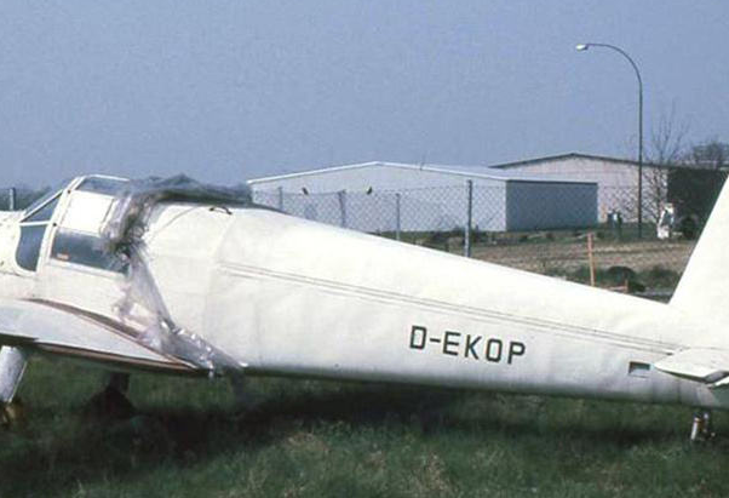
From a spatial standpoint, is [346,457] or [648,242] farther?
[648,242]

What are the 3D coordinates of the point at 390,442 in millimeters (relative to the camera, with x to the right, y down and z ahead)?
(176, 1306, 9221)

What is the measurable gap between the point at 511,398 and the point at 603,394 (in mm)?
2508

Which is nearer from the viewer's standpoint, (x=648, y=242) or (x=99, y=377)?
(x=99, y=377)

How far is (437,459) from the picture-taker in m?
8.64

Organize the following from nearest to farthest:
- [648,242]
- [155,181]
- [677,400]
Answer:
[677,400], [155,181], [648,242]

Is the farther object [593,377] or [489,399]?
[489,399]

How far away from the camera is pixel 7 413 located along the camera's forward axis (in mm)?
9533

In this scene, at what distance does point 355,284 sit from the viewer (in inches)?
356

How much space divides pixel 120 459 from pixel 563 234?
92.9 ft

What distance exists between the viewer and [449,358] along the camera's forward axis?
8.68 meters

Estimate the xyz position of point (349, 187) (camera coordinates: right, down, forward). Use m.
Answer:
(-0.52, -2.11, 47.32)

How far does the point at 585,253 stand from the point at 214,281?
16.9 meters

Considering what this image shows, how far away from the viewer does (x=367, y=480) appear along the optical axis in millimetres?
8234

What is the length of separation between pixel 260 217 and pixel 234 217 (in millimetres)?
191

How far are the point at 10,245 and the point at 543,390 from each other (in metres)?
4.39

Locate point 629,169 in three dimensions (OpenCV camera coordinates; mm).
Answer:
(10406, -3131, 54573)

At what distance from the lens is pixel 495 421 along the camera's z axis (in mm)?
9972

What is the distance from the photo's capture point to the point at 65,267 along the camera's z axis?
33.3ft

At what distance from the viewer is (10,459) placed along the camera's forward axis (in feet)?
29.3

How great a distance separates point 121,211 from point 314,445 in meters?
2.28

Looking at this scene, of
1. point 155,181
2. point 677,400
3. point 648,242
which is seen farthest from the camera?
point 648,242

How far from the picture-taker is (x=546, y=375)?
8.42m
